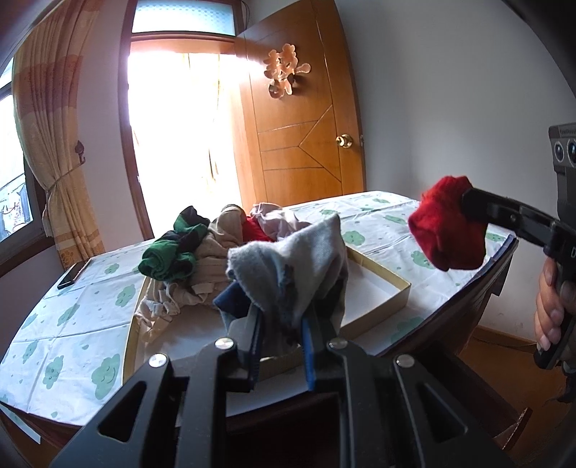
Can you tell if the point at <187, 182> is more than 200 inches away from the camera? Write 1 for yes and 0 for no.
0
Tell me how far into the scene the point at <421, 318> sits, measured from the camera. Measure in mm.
179 millimeters.
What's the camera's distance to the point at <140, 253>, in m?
0.441 meters.
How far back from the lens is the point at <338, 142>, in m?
0.808 meters.
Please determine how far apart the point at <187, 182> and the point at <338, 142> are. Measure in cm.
210.5 centimeters.
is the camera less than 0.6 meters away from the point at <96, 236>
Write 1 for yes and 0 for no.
0
